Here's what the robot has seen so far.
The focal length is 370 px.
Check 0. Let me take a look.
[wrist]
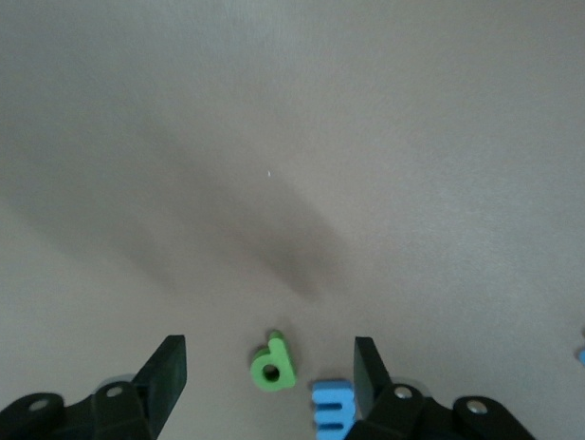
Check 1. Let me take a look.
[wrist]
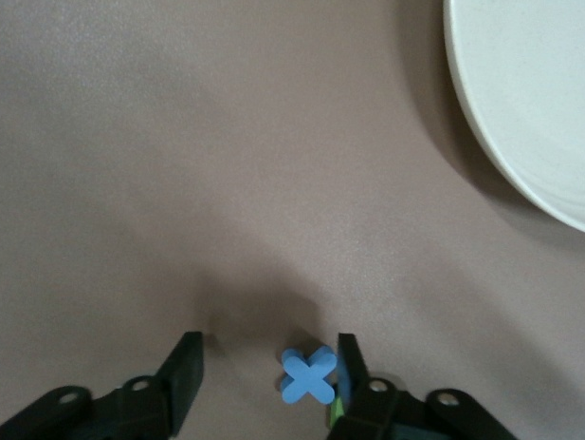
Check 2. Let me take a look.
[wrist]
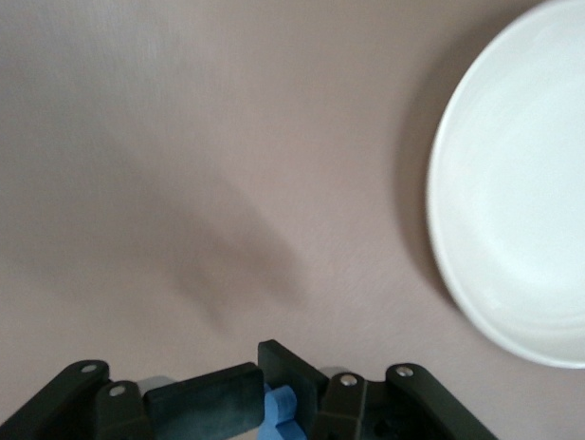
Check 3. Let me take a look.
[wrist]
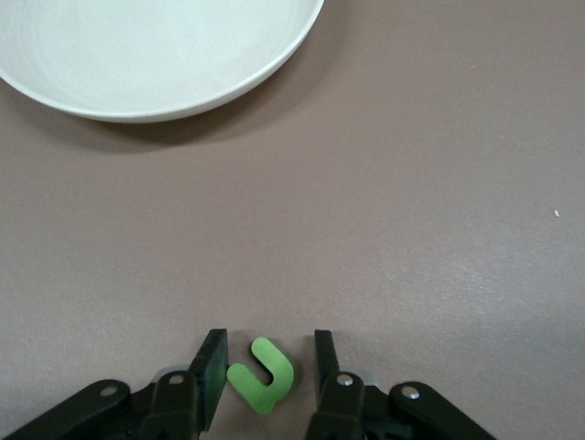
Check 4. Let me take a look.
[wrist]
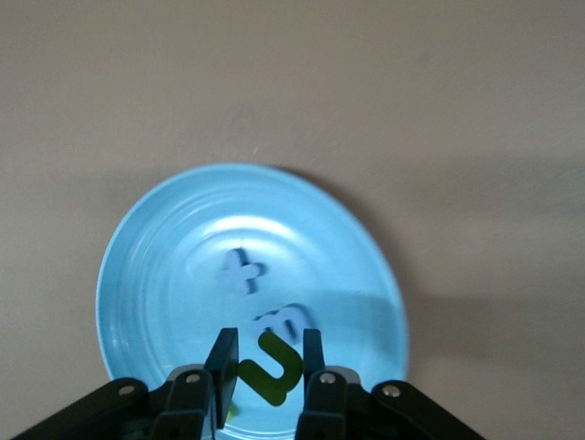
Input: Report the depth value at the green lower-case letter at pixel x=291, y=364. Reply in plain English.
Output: The green lower-case letter at pixel x=291, y=364 sits about 164 mm away.
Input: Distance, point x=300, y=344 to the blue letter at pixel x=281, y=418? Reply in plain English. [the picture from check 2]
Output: Close to 120 mm.
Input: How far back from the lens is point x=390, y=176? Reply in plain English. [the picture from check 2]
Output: Estimated at 206 mm.
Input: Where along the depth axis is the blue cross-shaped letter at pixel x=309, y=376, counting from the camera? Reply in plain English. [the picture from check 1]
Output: It's 161 mm away.
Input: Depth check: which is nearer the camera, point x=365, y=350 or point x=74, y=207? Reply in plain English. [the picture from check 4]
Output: Point x=365, y=350 is closer to the camera.
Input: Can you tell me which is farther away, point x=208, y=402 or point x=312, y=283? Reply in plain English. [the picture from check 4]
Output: Probably point x=312, y=283.
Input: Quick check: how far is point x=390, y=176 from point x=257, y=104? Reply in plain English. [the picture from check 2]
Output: My estimate is 83 mm.
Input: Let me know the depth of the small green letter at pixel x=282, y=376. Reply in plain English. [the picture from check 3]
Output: That's 153 mm.
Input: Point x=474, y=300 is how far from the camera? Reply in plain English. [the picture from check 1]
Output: I'd estimate 180 mm.
